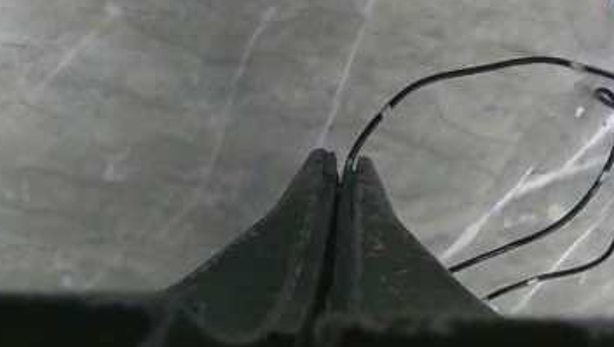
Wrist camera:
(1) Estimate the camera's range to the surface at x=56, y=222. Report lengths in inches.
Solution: 6.3 in
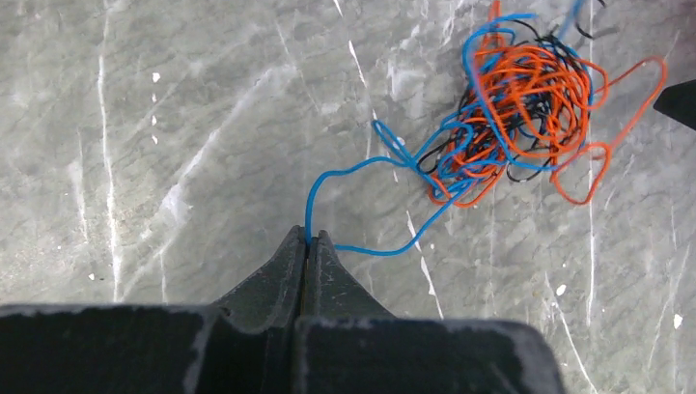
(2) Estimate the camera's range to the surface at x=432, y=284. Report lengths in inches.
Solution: 9.3 in
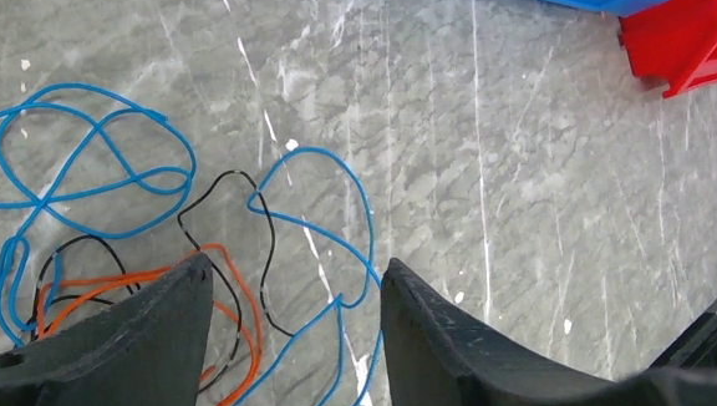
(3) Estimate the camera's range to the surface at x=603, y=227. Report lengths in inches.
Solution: 17.0 in
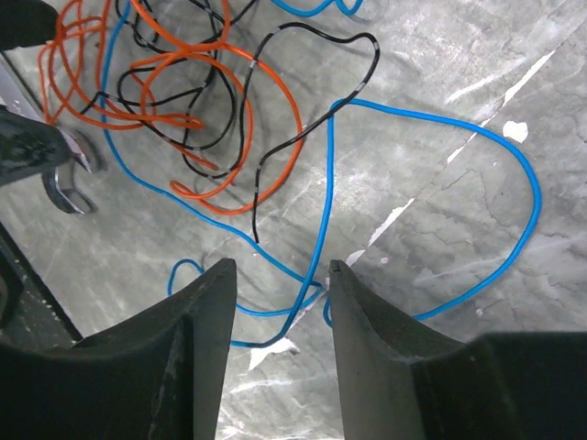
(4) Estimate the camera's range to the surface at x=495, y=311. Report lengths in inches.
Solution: 5.2 in
